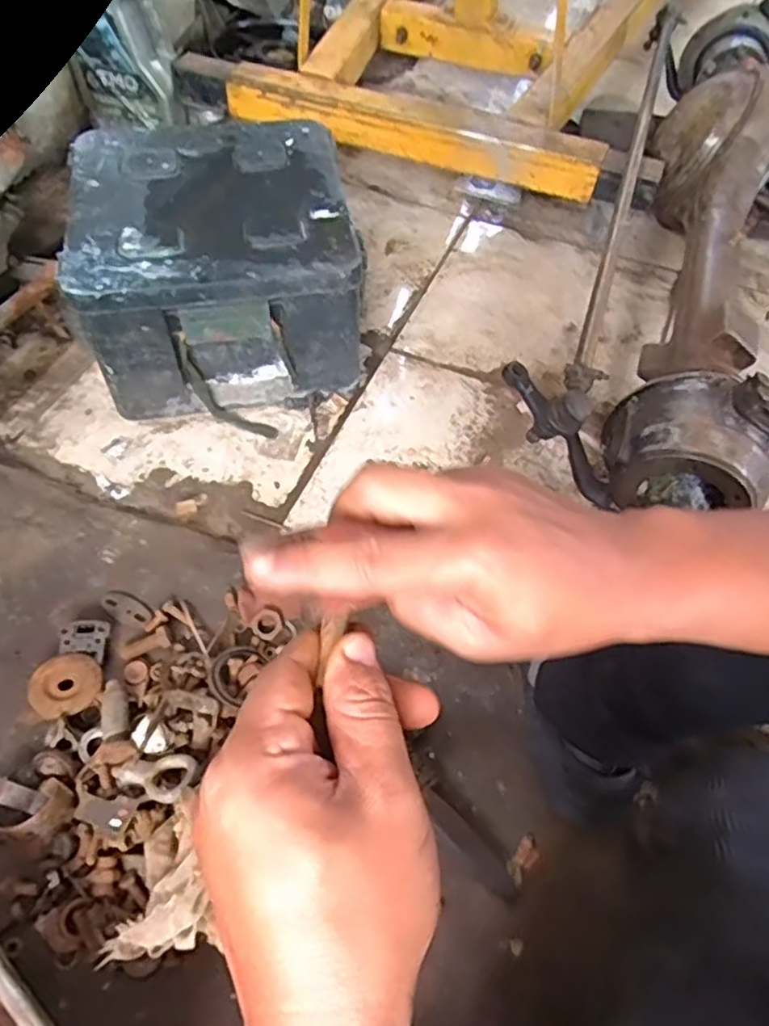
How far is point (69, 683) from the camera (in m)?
0.694
